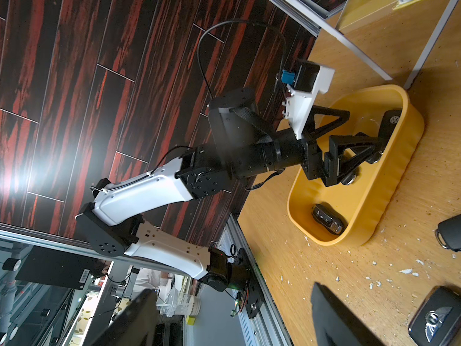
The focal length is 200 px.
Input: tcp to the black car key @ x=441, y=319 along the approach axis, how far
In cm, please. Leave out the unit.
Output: 6.8
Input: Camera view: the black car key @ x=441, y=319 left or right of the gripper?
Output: right
